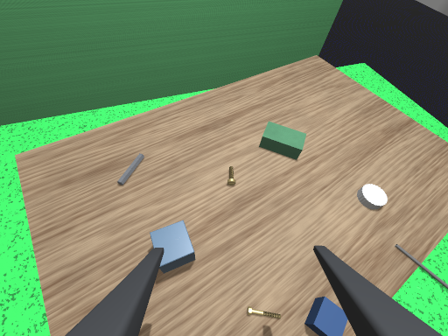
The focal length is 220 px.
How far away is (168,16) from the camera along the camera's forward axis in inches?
17.01

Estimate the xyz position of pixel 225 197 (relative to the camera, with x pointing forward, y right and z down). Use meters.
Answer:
(0.290, 0.002, 0.039)

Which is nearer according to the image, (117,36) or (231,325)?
(231,325)

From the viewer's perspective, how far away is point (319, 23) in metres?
0.58

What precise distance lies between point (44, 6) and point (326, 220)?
1.780 feet

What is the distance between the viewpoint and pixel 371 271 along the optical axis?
0.825ft

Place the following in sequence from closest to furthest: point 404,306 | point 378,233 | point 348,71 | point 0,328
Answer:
point 0,328 → point 404,306 → point 378,233 → point 348,71

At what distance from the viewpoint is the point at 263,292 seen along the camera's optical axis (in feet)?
0.76

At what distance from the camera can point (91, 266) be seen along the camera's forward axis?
23.0cm

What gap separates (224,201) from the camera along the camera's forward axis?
287 mm

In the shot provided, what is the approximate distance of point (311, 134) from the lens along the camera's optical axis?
0.37m

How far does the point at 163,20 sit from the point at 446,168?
0.57 meters

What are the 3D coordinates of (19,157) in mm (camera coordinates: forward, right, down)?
(298, -278, -15)

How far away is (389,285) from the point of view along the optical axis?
244 mm

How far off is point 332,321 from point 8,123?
0.68 m

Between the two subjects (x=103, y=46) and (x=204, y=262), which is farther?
(x=103, y=46)

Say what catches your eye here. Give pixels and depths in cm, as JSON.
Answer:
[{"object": "bolt", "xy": [263, 312], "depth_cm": 21.6}, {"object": "block", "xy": [173, 246], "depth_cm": 21.5}, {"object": "cap", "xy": [372, 196], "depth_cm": 29.5}]

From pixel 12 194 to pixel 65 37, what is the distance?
0.30 metres
